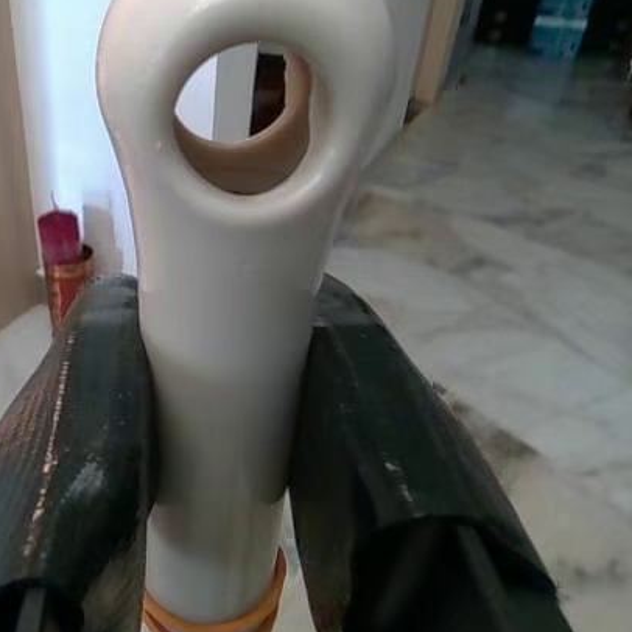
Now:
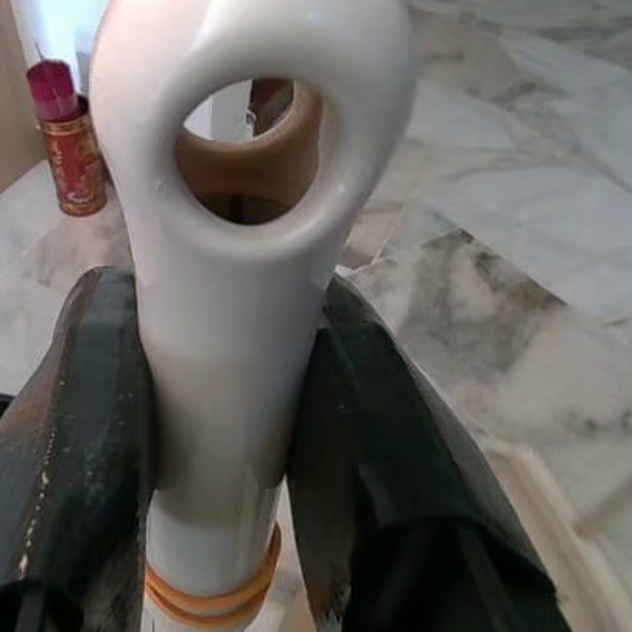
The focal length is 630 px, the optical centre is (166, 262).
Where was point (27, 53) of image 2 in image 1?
[35, 203]
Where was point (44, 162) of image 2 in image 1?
[41, 306]
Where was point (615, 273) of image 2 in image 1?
[579, 426]
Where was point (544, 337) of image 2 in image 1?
[522, 484]
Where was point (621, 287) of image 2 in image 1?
[587, 439]
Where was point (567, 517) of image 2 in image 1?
out of view
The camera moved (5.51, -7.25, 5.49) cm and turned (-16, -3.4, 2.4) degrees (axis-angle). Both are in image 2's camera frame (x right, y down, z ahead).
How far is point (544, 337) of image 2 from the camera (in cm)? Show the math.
In image 1: (522, 484)
Lens distortion: small
With the camera's turn undone = (522, 484) rotated by (16, 3.4, -2.4) degrees = (558, 289)
Shift in y = 289 - 337 = -48 px
Pixels from centre = 289 - 262 = 27 px
Depth = (focal length × move down - pixels from centre × move ahead) / shift = (630 × (-7.25) - 27 × 5.49) / (-48) = (-4567.5 - 148.23) / (-48) = -4715.73 / (-48) = 98.2 cm
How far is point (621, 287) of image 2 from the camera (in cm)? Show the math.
In image 1: (587, 439)
Lens distortion: small
With the camera's turn undone = (587, 439) rotated by (16, 3.4, -2.4) degrees = (631, 244)
Shift in y = 244 - 287 = -43 px
Pixels from centre = 244 - 262 = -18 px
Depth = (focal length × move down - pixels from centre × move ahead) / shift = (630 × (-7.25) - (-18) × 5.49) / (-43) = (-4567.5 - (-98.82)) / (-43) = -4468.68 / (-43) = 103.9 cm
